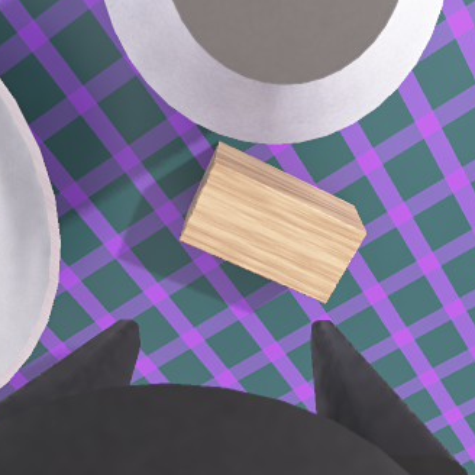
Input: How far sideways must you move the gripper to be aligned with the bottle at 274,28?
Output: right by 1.3 centimeters
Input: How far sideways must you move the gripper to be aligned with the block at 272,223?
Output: right by 1.2 centimeters
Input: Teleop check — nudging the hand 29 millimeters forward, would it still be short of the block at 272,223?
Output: yep
